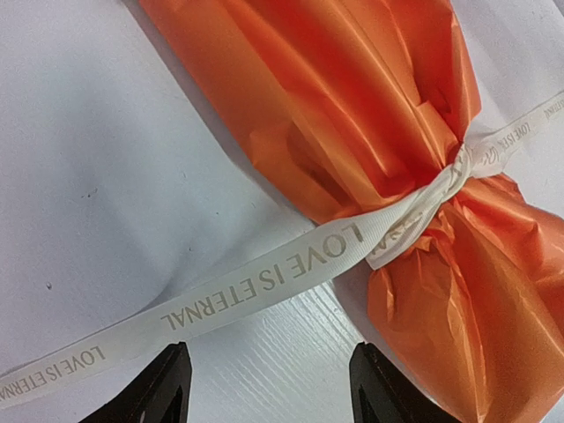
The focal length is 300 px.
In a 1x2 grid whose cells are indexed by decreasing x, which cell contains the white ribbon at 379,235, column 1 or column 0?
1. column 1
2. column 0
2. column 0
Which way, left or right, should a helper shove the white ribbon at 379,235, as seen by the camera, so the gap between it and the gripper grows?
1. right
2. left
1. right
